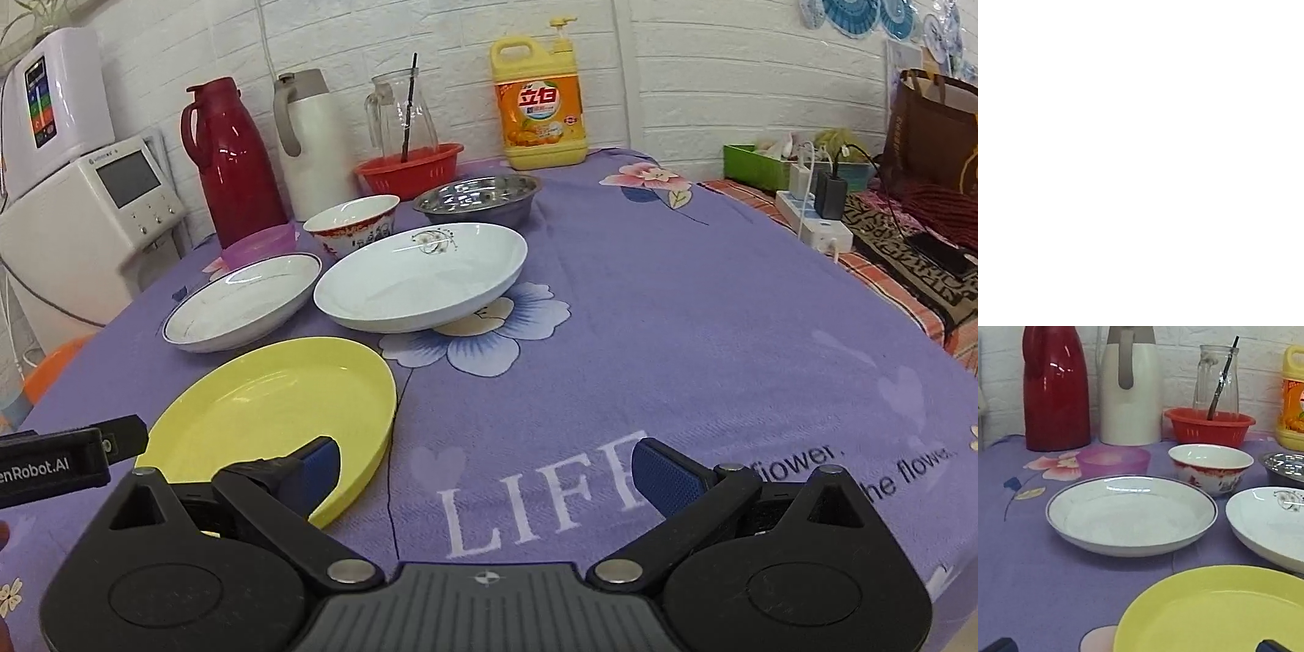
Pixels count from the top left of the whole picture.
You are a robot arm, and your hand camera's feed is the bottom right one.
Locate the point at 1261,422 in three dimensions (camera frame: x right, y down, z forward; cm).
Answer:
(29.4, -17.1, 86.2)

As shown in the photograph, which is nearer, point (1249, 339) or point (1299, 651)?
point (1299, 651)

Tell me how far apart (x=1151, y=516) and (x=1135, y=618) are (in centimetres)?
17.4

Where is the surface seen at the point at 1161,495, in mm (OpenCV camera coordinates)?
(25, 8, 445)

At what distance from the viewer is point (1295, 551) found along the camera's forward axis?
351 mm

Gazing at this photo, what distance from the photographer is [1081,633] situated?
244 millimetres

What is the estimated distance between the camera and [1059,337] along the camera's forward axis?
665 mm

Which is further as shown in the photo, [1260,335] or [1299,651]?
[1260,335]

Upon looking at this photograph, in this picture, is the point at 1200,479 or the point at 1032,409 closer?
the point at 1200,479

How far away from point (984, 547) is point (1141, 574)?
6.57 inches

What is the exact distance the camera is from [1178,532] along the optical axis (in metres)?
0.373

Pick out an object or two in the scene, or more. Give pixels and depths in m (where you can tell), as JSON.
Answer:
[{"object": "red plastic basket", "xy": [1210, 424], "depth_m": 0.667}, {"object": "round yellow plastic plate", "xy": [1246, 649]}, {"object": "cream thermos jug", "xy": [1132, 383], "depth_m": 0.656}, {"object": "red thermos jug", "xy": [1056, 378], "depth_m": 0.679}, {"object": "translucent purple bowl", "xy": [1113, 461]}]

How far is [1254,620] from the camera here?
257mm

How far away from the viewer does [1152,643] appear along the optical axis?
233 millimetres

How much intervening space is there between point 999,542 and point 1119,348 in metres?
0.417

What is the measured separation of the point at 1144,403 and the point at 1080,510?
357 mm

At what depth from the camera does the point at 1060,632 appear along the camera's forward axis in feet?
0.798

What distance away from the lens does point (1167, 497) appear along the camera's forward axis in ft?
1.443
